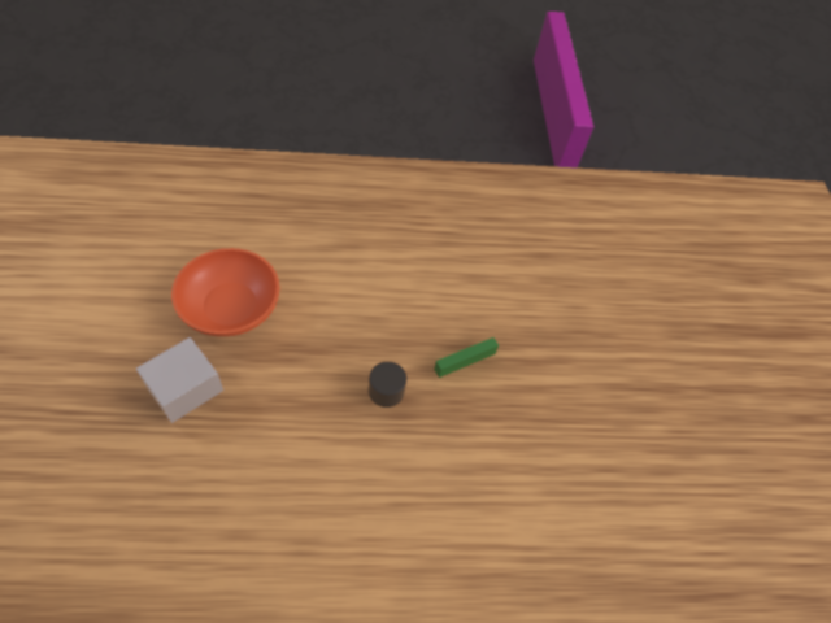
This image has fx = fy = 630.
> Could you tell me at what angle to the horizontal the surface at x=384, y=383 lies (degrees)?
0
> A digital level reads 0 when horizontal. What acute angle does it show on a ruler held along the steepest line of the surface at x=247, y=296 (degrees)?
1
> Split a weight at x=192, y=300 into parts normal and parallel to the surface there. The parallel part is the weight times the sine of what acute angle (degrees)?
35
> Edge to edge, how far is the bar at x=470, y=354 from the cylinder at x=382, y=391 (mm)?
41
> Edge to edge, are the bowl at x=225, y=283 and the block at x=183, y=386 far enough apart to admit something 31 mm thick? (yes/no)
no
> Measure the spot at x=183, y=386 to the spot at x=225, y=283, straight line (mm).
162
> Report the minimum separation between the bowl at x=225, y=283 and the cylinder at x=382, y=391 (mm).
135
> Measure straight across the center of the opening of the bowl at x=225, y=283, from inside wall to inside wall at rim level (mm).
112
